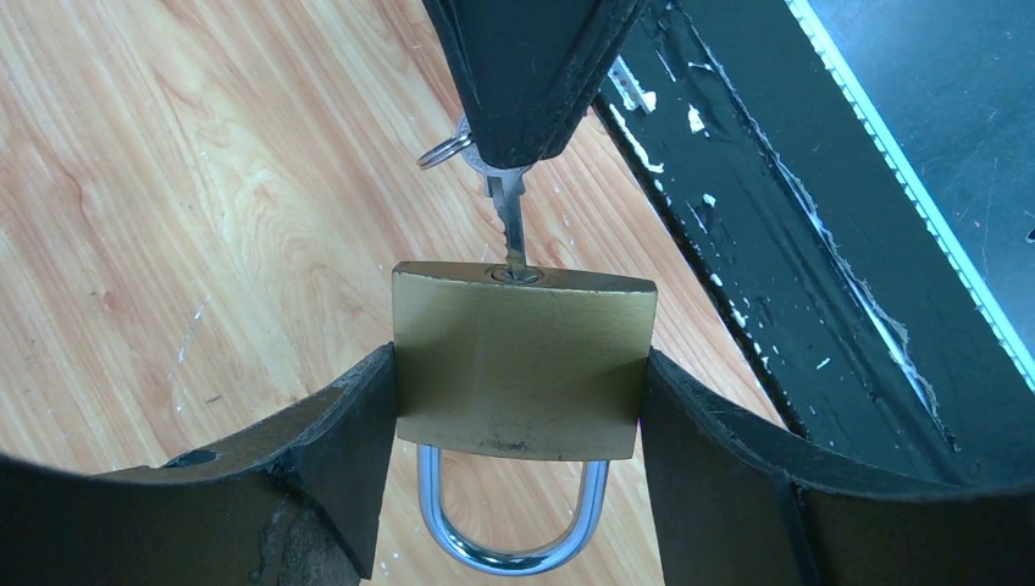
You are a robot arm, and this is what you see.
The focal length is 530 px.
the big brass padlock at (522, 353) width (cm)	6.4
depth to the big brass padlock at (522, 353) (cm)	13.1
